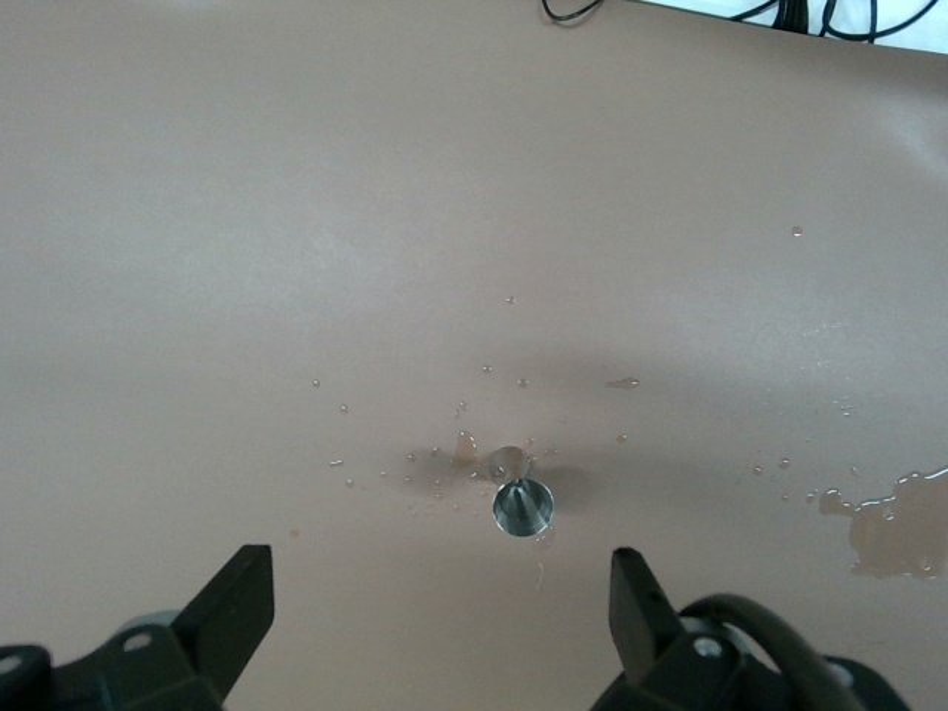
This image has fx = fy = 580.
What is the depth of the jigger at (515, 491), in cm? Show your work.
Actual size ~ 4.0 cm
Edges: (497, 493), (547, 489)
Apparent size = sqrt((547 - 497)**2 + (493 - 489)**2) = 50 px
Depth = focal length * actual size / apparent size = 580 * 4.0 / 50 = 46.4 cm
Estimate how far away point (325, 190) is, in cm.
53.0
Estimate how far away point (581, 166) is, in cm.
53.5
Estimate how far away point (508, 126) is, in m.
0.530
